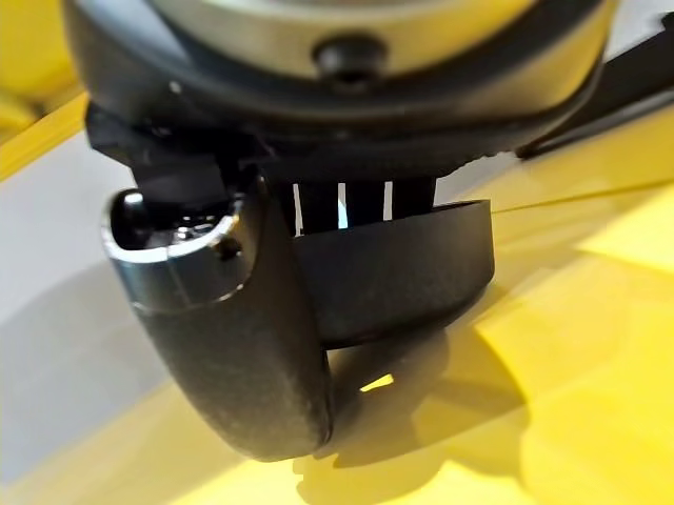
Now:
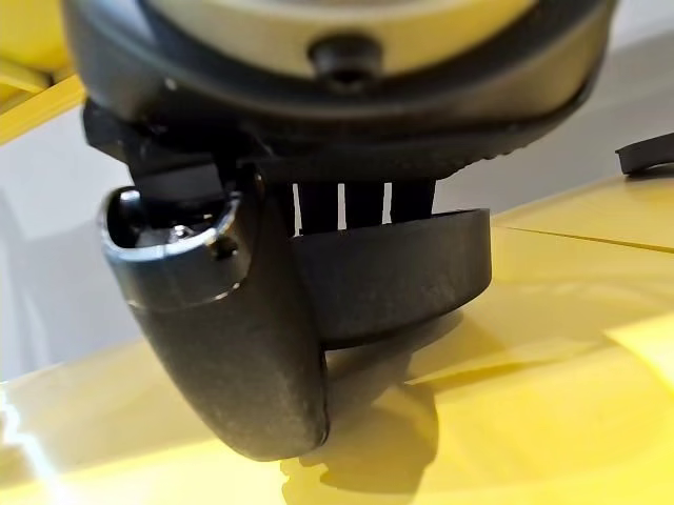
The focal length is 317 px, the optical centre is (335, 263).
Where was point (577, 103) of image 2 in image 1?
on the gripper
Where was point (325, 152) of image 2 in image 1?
on the gripper
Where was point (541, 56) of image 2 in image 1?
on the gripper
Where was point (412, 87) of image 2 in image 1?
on the gripper
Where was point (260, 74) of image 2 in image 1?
on the gripper
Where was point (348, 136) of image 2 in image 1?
on the gripper
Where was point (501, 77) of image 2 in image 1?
on the gripper
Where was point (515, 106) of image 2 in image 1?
on the gripper
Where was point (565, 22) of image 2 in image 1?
on the gripper
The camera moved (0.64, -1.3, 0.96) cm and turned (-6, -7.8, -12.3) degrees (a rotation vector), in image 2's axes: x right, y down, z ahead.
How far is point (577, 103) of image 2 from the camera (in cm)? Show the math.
Match in image 1: it moves with the camera, so can't triangulate
Estimated depth: about 5.8 cm
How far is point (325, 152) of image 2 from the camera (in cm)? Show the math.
Match in image 1: it moves with the camera, so can't triangulate
Estimated depth: about 5.9 cm
